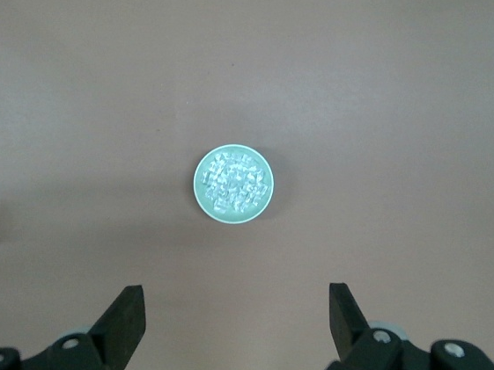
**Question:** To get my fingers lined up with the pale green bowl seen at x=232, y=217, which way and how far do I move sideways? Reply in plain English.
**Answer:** The left/right displacement of the pale green bowl seen at x=232, y=217 relative to the tool tip is 3.1 centimetres to the left.

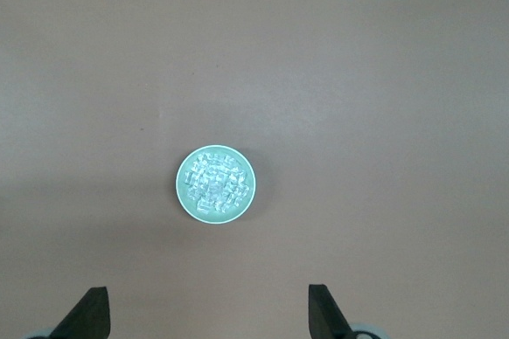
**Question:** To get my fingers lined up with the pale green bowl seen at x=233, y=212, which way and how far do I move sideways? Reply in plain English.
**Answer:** The left/right displacement of the pale green bowl seen at x=233, y=212 relative to the tool tip is 2.0 centimetres to the right.

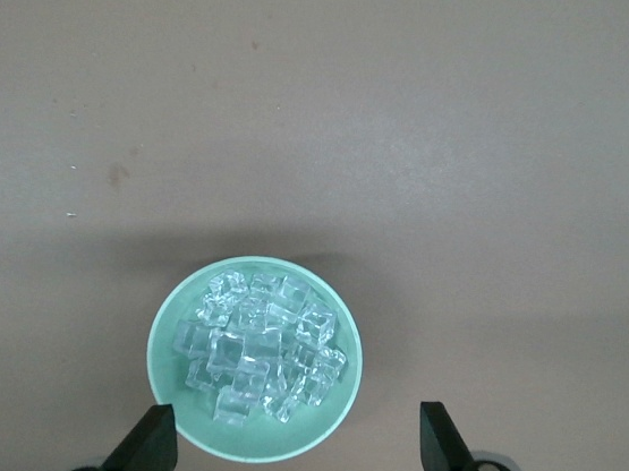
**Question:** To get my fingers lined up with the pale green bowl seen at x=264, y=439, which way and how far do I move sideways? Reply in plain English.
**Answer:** The left/right displacement of the pale green bowl seen at x=264, y=439 relative to the tool tip is 3.1 centimetres to the left.

